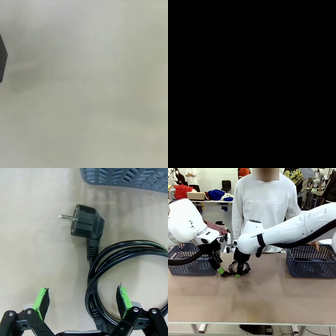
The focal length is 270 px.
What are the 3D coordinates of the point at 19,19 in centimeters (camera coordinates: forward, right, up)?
(29.9, -7.1, 7.5)

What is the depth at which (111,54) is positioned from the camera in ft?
1.033

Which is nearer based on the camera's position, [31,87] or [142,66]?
[31,87]

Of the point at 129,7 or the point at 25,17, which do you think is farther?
the point at 129,7

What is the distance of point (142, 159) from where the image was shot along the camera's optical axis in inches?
12.14

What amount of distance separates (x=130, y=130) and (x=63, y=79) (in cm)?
9.8

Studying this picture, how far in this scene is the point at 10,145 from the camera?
0.920 feet

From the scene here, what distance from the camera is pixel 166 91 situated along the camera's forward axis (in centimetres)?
32.4

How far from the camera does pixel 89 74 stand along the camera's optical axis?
1.007ft

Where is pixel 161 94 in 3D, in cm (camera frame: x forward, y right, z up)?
(32.2, 9.5, -1.1)

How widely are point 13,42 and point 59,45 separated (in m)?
0.052

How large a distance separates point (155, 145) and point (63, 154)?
0.112m

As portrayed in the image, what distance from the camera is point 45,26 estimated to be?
0.996ft

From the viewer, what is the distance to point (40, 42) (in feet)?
0.985

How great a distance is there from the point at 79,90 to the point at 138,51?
87 mm

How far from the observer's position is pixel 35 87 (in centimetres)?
29.3

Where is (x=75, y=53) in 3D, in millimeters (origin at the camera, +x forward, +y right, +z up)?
(307, -9, 35)

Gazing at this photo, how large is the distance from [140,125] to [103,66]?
3.14 inches

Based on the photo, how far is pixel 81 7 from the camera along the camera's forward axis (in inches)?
12.39

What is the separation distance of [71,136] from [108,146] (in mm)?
45
